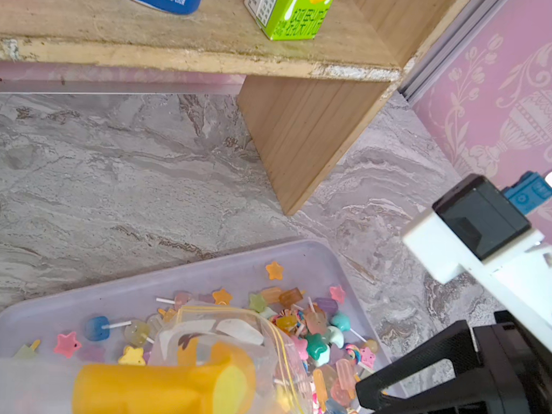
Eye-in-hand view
I'd like to know the distance between the spot at pixel [390, 58] and the spot at pixel [159, 178]. I need it in cm. Leave out the unit.
=> 26.8
Where along the depth axis is the spot at pixel [434, 160], counting from the camera? I need it in cm. Leave out the unit.
=> 70.9
Which has the lower depth value, the spot at pixel [511, 6] or the spot at pixel [92, 93]?
=> spot at pixel [92, 93]
Give me the depth of the spot at pixel [53, 82]. I need it in cm. Leave out the unit.
=> 43.7
What's the z-distance of the spot at pixel [390, 58] from the camera? I need it in cm. Leave out the unit.
=> 33.1
Tell me whether the spot at pixel [436, 65] is closer to the camera than the spot at pixel [159, 178].
=> No.
